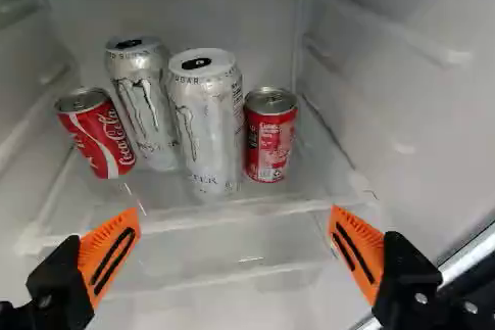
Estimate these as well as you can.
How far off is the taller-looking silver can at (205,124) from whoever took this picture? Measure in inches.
It's roughly 8.2 inches from the lens.
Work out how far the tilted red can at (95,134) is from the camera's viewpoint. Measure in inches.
Roughly 10.7 inches from the viewpoint.
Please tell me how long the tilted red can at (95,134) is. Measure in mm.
I'd say 112 millimeters.
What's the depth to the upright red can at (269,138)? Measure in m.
Roughly 0.257 meters from the viewpoint.
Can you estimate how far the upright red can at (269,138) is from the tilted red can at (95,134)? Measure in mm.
The distance is about 194 millimeters.
